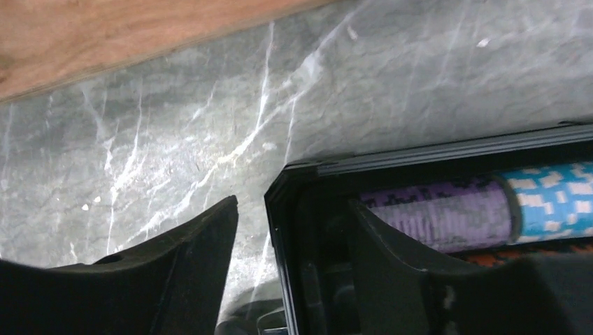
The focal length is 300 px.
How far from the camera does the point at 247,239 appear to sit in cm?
19.9

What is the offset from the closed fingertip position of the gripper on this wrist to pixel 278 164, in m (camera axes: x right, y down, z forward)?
(-0.009, -0.020, 0.043)

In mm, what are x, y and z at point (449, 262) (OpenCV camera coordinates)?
(34, 22, 70)

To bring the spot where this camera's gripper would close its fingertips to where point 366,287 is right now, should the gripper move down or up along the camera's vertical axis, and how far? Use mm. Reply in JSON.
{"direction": "down", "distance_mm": 21}

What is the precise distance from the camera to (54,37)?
17.9 cm

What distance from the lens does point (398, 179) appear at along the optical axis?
15.3cm

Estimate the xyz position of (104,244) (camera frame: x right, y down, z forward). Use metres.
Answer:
(-0.135, 0.054, 0.205)

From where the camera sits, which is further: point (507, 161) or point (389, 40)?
point (389, 40)

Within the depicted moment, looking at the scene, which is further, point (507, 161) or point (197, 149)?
point (197, 149)

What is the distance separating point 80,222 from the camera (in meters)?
0.204

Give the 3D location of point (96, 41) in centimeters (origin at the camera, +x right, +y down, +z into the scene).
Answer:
(-12.3, -7.4, 17.9)

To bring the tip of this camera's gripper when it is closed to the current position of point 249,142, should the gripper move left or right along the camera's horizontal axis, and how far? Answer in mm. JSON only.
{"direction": "left", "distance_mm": 27}

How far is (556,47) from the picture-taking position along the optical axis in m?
0.176

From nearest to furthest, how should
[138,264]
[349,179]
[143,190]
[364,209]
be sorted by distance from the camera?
[138,264] → [364,209] → [349,179] → [143,190]

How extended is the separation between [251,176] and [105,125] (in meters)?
0.100

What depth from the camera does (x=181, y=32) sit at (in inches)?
6.98

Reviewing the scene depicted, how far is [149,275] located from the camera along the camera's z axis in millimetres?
65

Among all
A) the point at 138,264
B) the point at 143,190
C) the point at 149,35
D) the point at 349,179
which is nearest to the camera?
the point at 138,264

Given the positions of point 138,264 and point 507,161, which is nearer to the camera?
point 138,264

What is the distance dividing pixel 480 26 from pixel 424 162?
0.311 ft

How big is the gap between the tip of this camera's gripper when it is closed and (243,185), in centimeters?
5.6

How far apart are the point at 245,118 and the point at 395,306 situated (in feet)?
0.484

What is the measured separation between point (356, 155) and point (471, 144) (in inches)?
2.56

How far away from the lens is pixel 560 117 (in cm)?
18.0

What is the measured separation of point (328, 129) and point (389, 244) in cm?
11.2

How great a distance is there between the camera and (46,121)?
0.645 ft

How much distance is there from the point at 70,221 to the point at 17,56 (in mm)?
108
